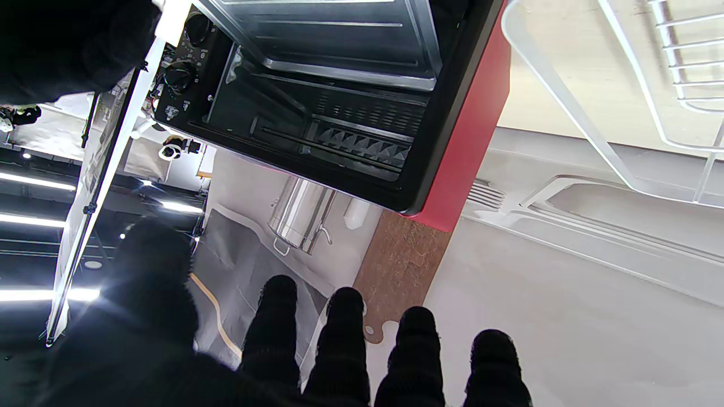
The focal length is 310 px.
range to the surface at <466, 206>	516 millimetres
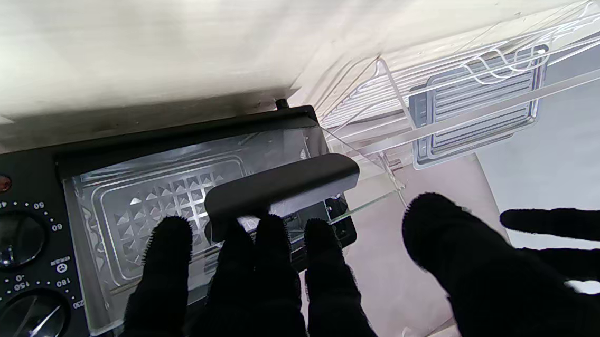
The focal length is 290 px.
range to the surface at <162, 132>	259 millimetres
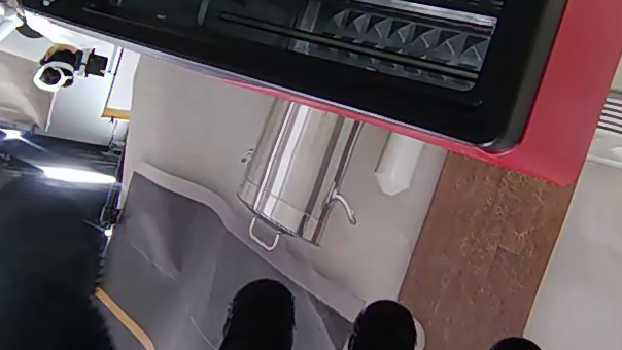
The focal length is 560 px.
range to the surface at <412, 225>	620 millimetres
